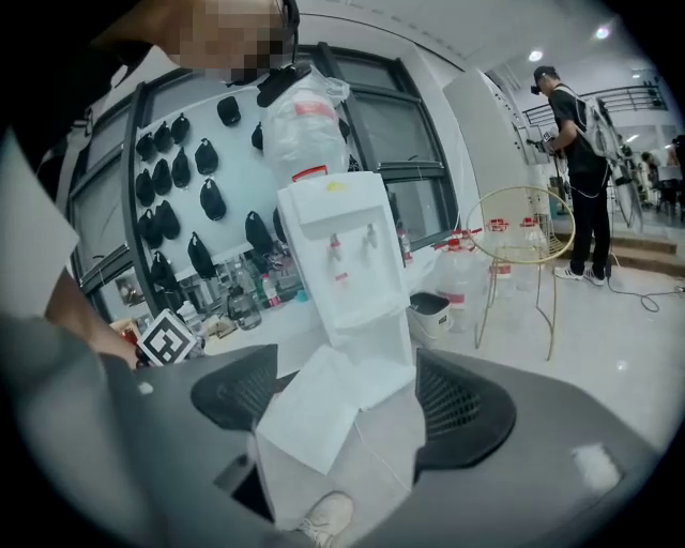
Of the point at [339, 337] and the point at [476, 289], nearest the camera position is the point at [339, 337].
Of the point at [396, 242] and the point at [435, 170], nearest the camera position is the point at [396, 242].
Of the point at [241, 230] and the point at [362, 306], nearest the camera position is the point at [362, 306].
